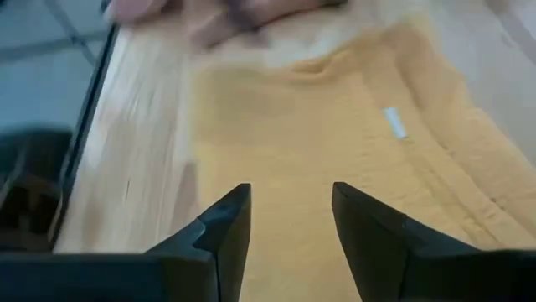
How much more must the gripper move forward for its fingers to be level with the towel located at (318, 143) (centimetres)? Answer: Approximately 11.3 centimetres.
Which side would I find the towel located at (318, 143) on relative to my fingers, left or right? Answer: Right.
